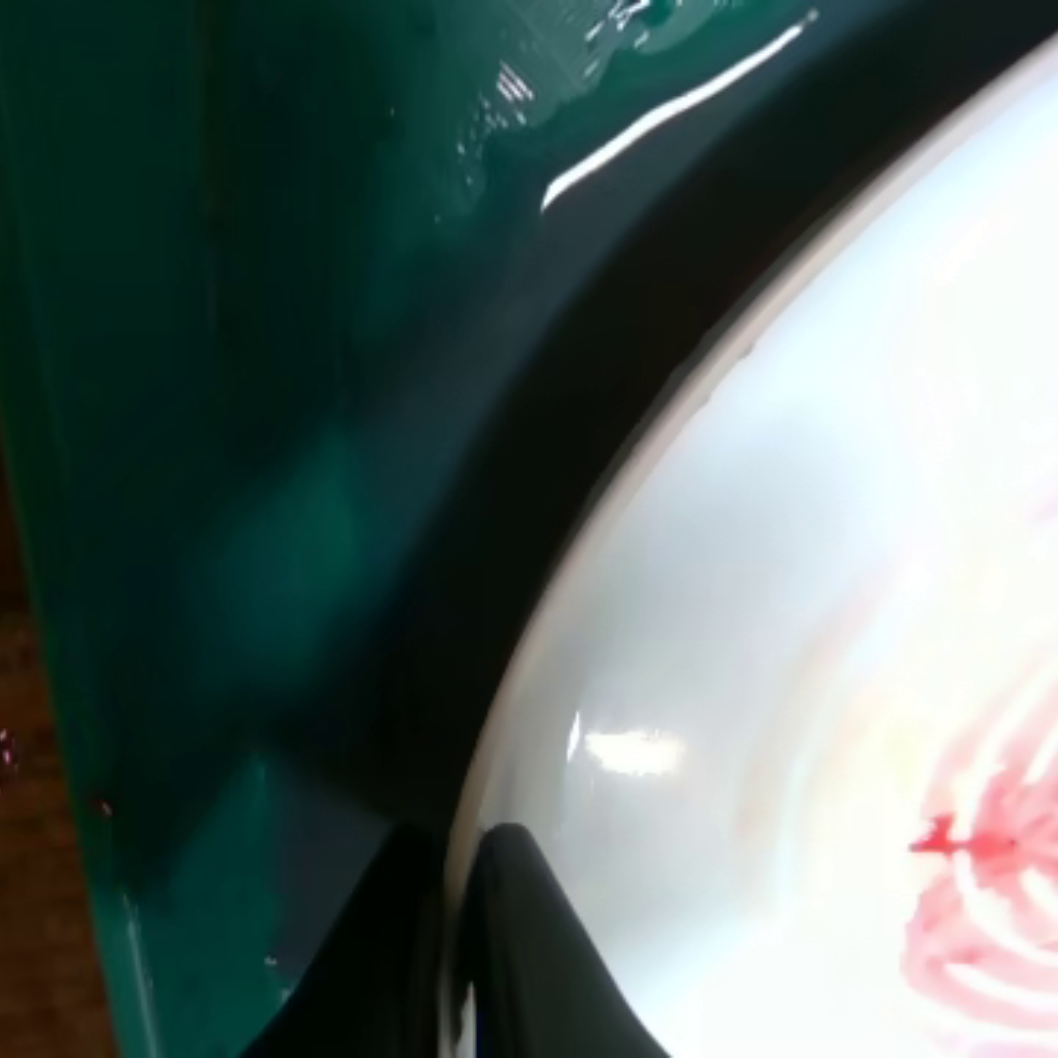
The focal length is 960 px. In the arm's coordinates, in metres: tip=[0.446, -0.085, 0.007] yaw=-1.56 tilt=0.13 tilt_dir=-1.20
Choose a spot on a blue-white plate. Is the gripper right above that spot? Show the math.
Blue-white plate: pixel (836, 589)
Going straight down, the gripper lands at: (440, 823)
Offset right in the image ≈ 0.039 m
Offset up in the image ≈ 0.027 m
Image right, in the arm's axes = (cos(yaw), sin(yaw)) = (cos(-1.56), sin(-1.56)) = (0.011, -1.000)
Image up, in the arm's axes = (-sin(yaw), cos(yaw)) = (1.000, 0.011)
Move = offset right × image right + offset up × image up = 0.039 × (0.011, -1.000) + 0.027 × (1.000, 0.011) = (0.027, -0.039) m
Goal = tip + move = (0.446, -0.085) + (0.027, -0.039) = (0.473, -0.124) m
Length of the move = √(0.027² + (-0.039)²) = 0.047 m
Lined up (within 0.02 m)? 0.047 ≥ 0.02, so no
